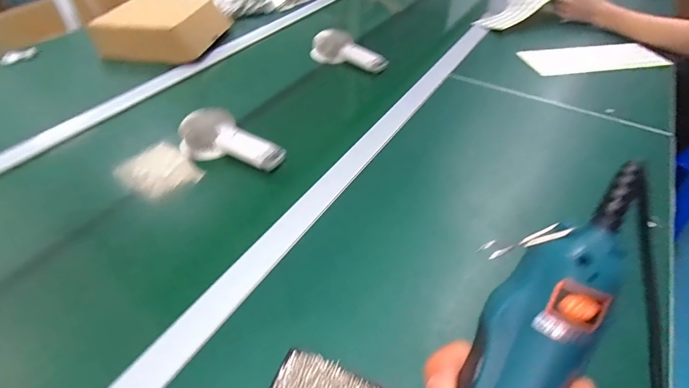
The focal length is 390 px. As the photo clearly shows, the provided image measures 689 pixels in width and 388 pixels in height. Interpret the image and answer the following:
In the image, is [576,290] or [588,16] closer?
[576,290]

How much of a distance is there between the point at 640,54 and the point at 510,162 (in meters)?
0.42

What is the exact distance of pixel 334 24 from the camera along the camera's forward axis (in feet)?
4.05

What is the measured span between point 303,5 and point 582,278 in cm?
110.7

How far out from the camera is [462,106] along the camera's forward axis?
0.80m

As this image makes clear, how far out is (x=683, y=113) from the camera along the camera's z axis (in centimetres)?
106.3

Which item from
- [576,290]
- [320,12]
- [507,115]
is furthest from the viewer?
[320,12]

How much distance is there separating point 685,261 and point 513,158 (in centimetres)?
94.3

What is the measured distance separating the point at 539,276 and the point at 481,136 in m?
0.69

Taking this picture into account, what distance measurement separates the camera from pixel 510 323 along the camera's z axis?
6.69 inches

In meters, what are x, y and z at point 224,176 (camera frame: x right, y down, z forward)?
(-0.176, -0.026, 0.574)

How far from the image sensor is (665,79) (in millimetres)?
786

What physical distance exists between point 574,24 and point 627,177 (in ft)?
3.41

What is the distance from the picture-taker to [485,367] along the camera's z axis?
0.18 m

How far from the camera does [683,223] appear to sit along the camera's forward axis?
1.30m

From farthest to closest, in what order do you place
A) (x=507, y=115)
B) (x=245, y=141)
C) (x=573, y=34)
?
(x=573, y=34) → (x=507, y=115) → (x=245, y=141)

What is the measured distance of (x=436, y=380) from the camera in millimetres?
190

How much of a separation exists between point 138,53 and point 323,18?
585 mm

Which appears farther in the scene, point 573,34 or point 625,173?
point 573,34

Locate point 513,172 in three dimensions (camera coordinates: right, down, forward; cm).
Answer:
(34.4, -4.4, 79.3)

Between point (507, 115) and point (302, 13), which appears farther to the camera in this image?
point (302, 13)

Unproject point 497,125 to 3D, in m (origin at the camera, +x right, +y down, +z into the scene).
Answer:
(0.308, -0.137, 0.789)

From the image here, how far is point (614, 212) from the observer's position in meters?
0.16
